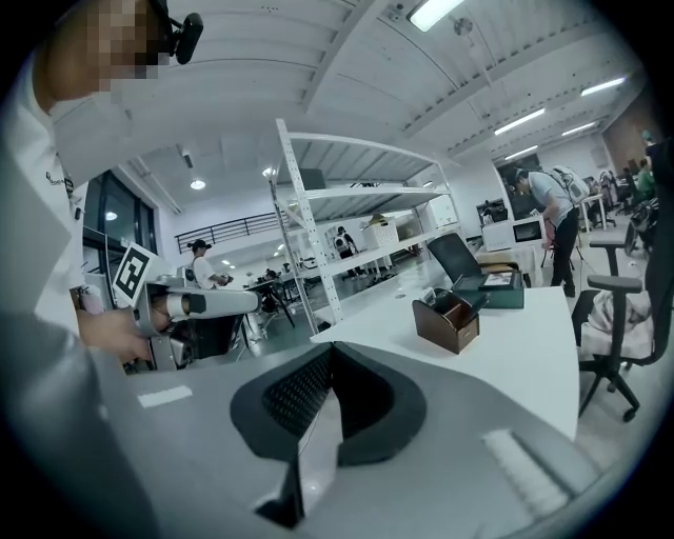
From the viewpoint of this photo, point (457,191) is 398 cm away.
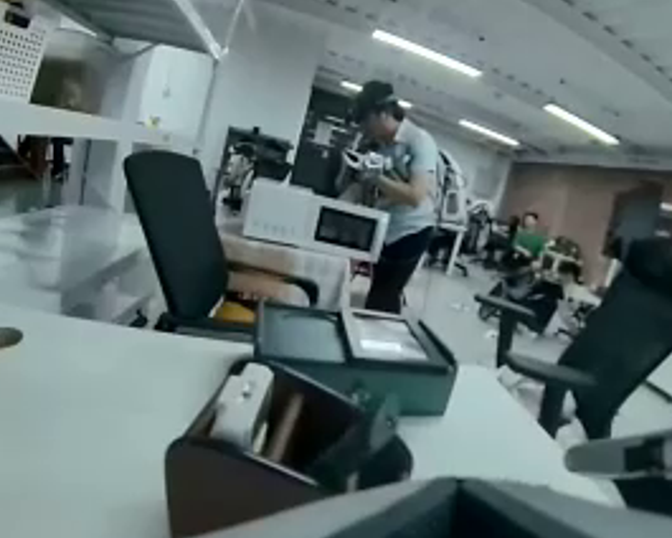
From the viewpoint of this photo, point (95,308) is 117 cm away.
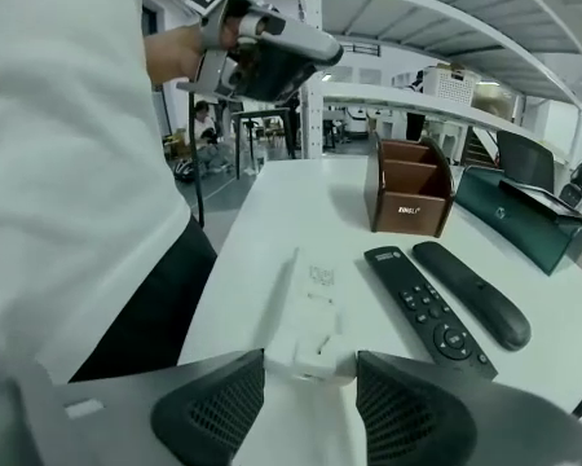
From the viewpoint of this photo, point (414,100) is 61 cm away.
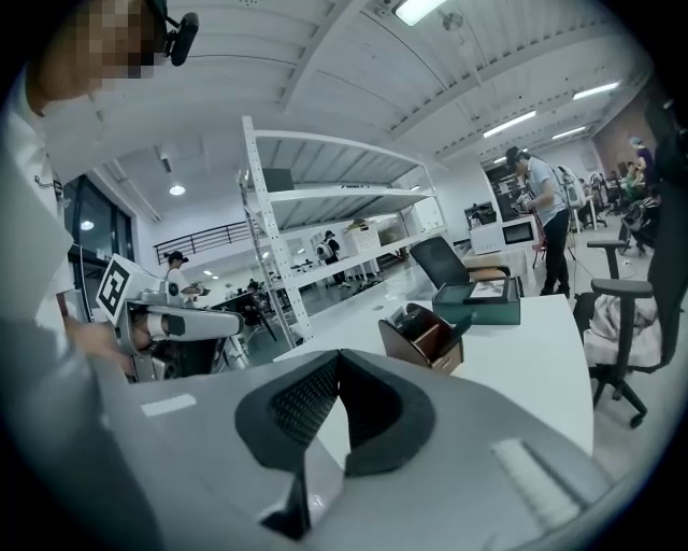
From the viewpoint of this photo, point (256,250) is 115 cm away.
